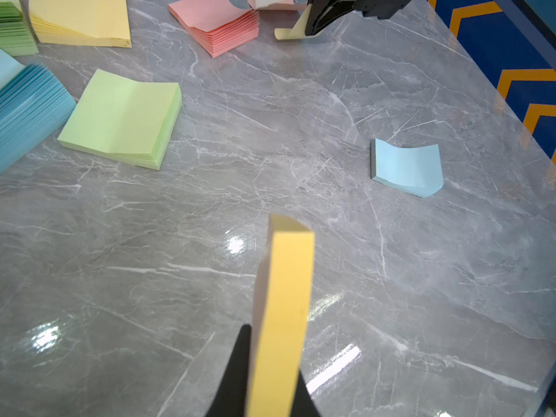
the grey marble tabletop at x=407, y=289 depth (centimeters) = 25.0
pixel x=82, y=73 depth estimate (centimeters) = 20.4
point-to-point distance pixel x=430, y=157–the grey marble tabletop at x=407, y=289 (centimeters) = 14.8
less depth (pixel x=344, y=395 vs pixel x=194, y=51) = pixel x=344, y=395
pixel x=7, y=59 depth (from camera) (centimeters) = 17.4
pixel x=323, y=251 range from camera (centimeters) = 23.0
